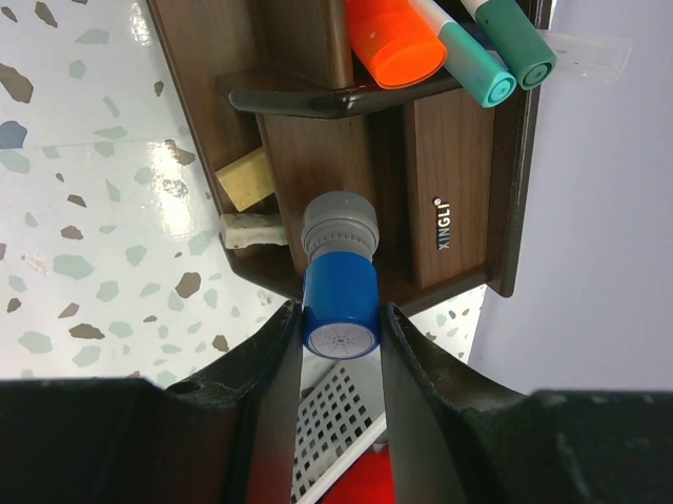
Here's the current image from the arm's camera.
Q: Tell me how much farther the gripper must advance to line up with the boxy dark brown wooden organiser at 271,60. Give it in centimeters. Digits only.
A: 11.5
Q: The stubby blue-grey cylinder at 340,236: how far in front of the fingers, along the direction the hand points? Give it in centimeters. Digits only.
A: 2.2
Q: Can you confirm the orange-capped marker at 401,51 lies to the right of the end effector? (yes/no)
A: yes
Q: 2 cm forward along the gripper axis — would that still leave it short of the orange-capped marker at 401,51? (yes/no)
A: yes
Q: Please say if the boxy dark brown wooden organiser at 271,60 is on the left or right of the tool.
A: left
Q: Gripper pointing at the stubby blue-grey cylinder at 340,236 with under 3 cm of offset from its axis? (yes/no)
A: yes
